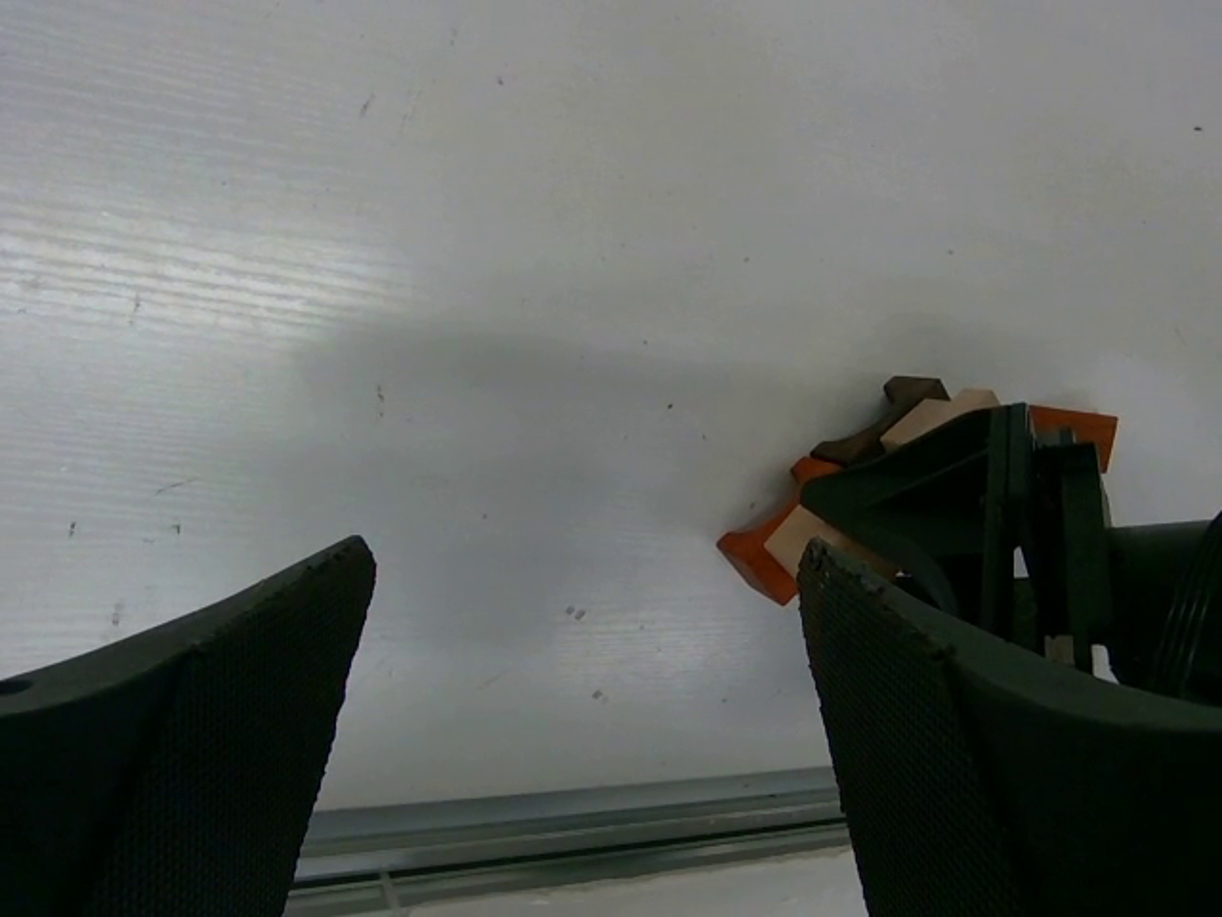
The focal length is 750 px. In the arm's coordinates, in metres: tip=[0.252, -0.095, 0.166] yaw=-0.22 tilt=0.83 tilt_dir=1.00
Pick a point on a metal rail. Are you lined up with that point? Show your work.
Metal rail: pixel (573, 831)
Going straight down, the gripper lands at: (456, 462)
Gap right in the image: about 0.050 m
Gap up in the image: about -0.170 m
Image right, in the arm's axes = (cos(yaw), sin(yaw)) = (cos(-0.22), sin(-0.22)) = (0.976, -0.218)
Image up, in the arm's axes = (-sin(yaw), cos(yaw)) = (0.218, 0.976)
Move = gap right * image right + gap up * image up = 0.050 * (0.976, -0.218) + (-0.170) * (0.218, 0.976) = (0.012, -0.177) m
Goal = tip + move = (0.252, -0.095) + (0.012, -0.177) = (0.264, -0.272) m
Length of the move = sqrt(0.012^2 + (-0.177)^2) = 0.177 m
Lined up (within 0.02 m)? 0.177 >= 0.02, so no
